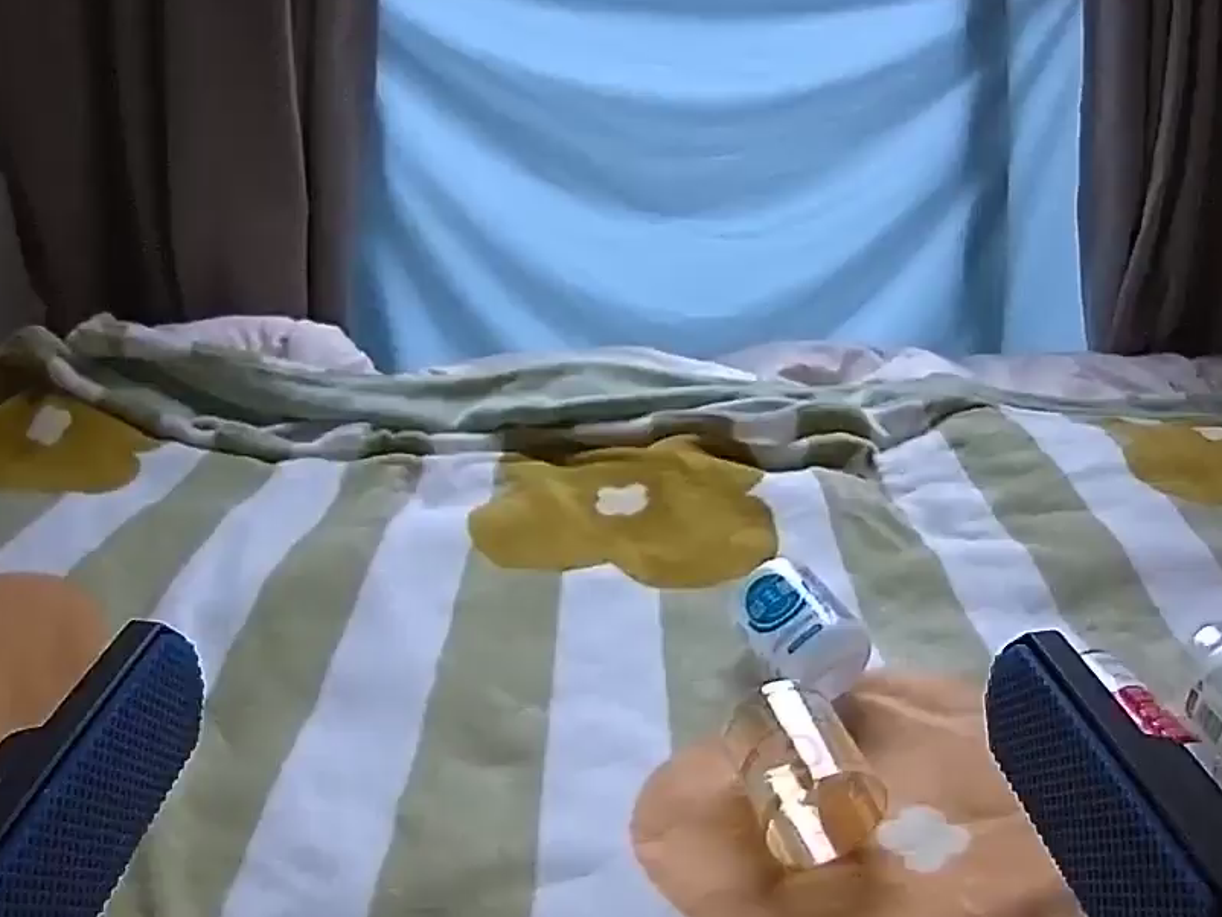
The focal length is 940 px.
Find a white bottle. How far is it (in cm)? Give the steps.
Location: (806, 637)
Edge pixels: (764, 667), (834, 597)
Apparent span = √((834 − 764)² + (667 − 597)²) = 99 px
Physical span ≈ 5.7 cm
Depth = focal length × physical span / apparent span = 940 × 5.7 / 99 = 54.1 cm
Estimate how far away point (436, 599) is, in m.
0.621
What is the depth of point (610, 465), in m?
0.824
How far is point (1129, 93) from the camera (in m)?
1.104
